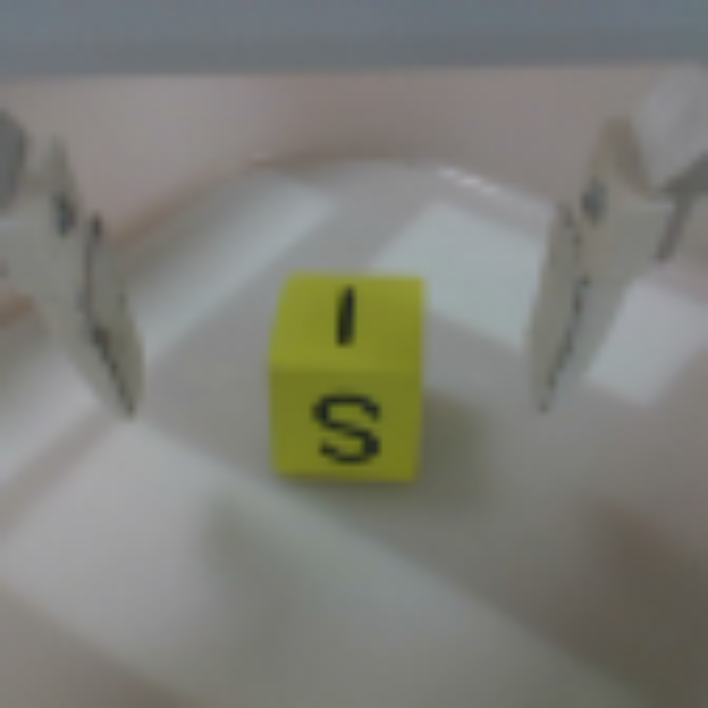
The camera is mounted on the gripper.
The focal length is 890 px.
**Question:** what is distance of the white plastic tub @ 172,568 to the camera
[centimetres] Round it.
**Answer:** Its depth is about 18 cm.

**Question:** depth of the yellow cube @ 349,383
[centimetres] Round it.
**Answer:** 18 cm from the camera.

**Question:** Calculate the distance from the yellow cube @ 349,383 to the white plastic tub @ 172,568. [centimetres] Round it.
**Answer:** About 5 cm apart.

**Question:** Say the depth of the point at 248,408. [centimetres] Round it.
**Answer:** Depth: 22 cm.

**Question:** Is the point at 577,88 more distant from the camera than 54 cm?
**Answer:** No

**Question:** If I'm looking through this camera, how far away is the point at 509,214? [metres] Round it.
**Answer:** Approximately 0.28 m.

